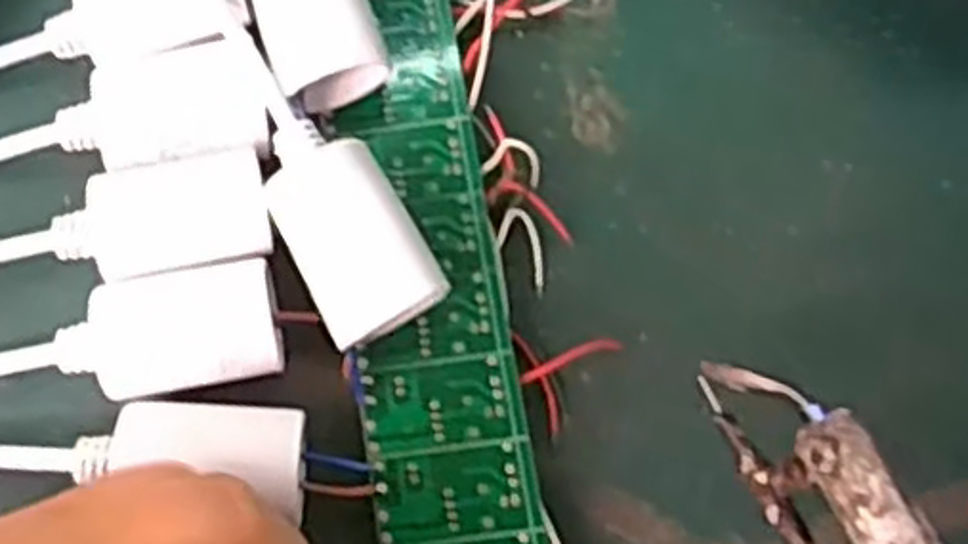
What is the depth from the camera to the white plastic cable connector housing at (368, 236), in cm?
28.1
